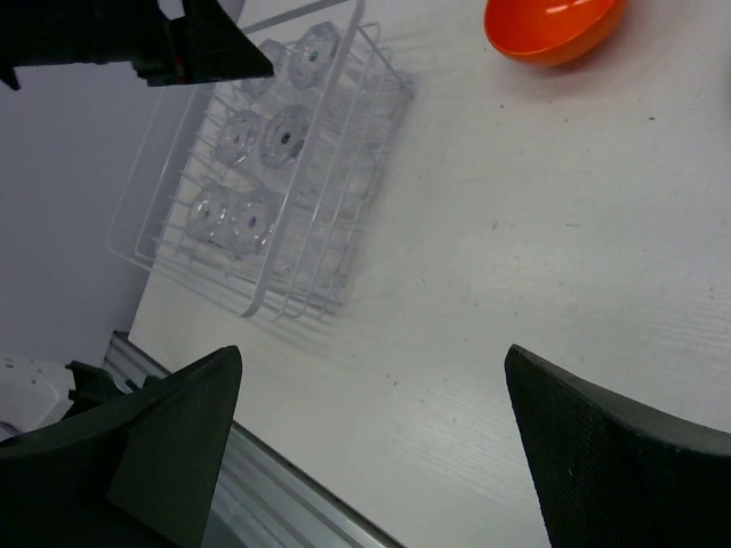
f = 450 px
Query: Would the fingertips go beyond being level with the dish rack near column 263, row 225 if the gripper moved 400 mm the way it points? Format: JSON
Result: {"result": true}
Query: The orange bowl near column 549, row 33 right of hand? Format: JSON
Result: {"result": true}
Query: Could you check if the orange bowl near column 549, row 33 is to the left or right of the dish rack near column 263, row 225 in this image? Format: JSON
Result: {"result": "right"}
Query: Which vertical direction in the image is the orange bowl near column 549, row 33 from the dish rack near column 263, row 225? Answer up or down. Format: JSON
Result: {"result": "up"}
